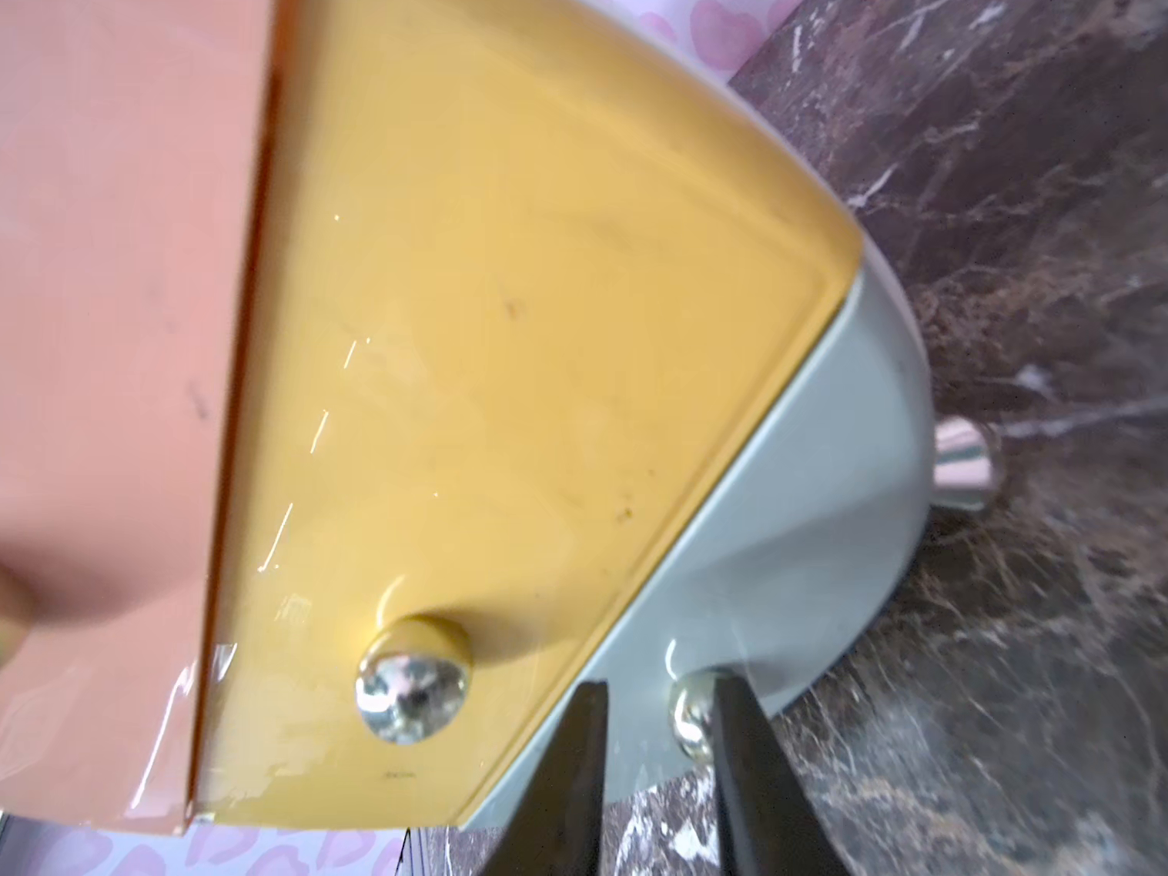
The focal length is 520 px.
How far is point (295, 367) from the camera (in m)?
0.068
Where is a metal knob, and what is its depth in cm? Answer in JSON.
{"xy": [419, 659], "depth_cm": 10.3}
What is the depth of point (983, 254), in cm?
17.3
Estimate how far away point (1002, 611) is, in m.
0.139
